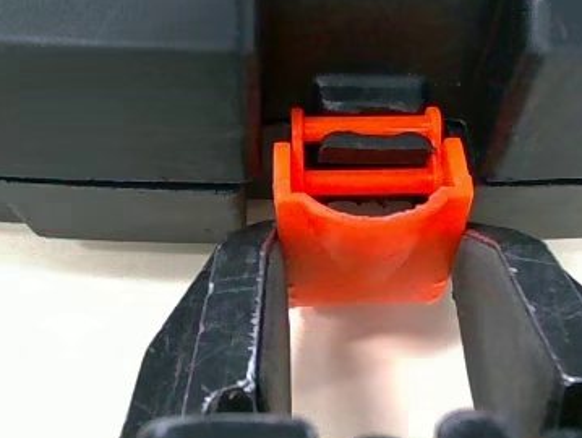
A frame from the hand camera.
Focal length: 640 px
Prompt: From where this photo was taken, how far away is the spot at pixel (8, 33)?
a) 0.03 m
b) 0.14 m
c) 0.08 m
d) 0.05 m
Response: c

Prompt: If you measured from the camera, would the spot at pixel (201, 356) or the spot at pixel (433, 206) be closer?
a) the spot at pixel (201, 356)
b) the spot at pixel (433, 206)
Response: a

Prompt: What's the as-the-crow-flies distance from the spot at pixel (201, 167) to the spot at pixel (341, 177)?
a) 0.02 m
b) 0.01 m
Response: a

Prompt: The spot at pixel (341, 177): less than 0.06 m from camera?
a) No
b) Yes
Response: a

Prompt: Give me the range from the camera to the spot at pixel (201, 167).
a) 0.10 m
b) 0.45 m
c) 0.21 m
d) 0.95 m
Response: a

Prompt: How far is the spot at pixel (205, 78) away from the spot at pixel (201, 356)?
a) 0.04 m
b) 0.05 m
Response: a

